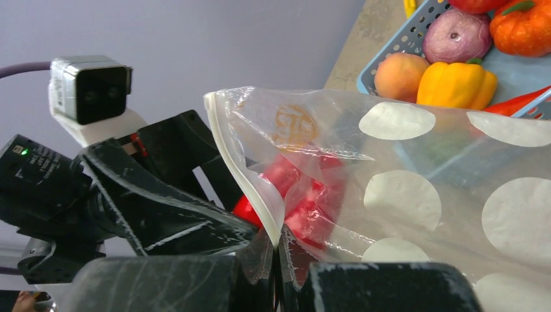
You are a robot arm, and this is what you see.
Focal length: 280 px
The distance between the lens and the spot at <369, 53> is 22.0 in.
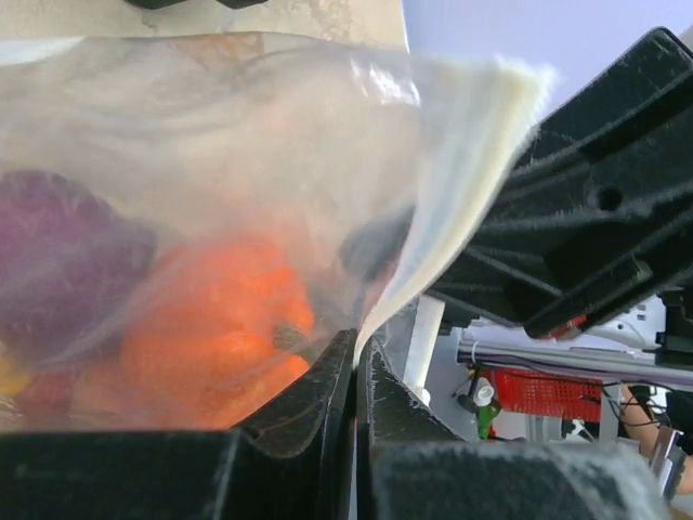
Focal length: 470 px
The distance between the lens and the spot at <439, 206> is 5.7 in.
